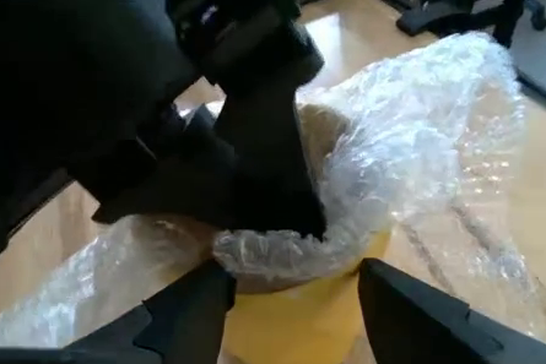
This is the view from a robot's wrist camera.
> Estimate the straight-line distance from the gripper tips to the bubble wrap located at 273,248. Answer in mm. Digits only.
12
